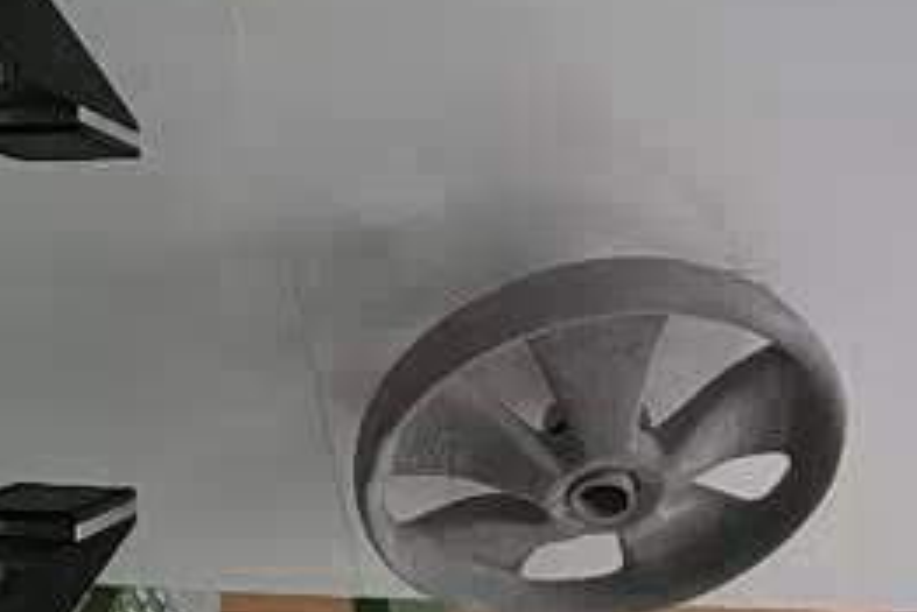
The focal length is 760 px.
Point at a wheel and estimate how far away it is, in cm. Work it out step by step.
Pixel: (603, 382)
Endpoints: (358, 440), (841, 440)
Apparent size = 841 − 358 = 483 px
True size ≈ 26.6 cm
Depth = focal length × true size / apparent size = 760 × 26.6 / 483 = 41.9 cm
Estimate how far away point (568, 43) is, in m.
0.389
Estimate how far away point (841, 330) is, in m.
0.500
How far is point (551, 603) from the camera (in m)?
0.537
